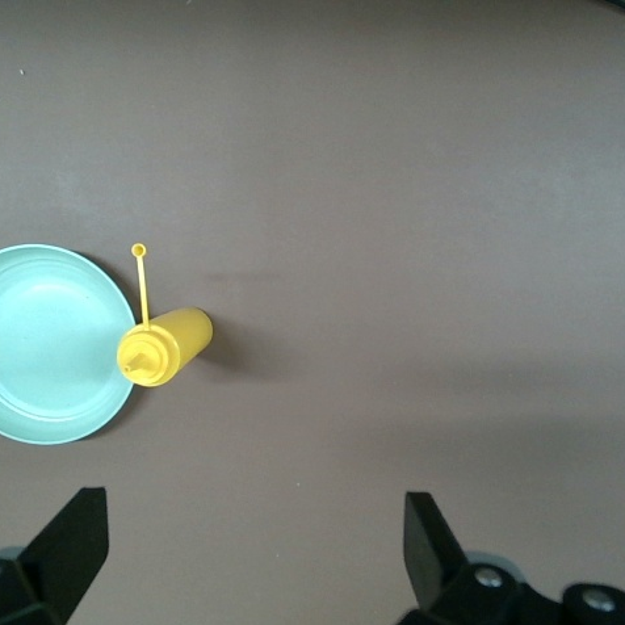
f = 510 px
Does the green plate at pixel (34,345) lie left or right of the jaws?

Left

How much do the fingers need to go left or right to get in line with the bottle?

Left 79 millimetres

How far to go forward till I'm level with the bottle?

210 millimetres

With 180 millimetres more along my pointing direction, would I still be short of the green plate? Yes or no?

Yes

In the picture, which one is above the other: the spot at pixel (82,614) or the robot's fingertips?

The robot's fingertips

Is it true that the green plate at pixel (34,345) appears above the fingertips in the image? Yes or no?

Yes

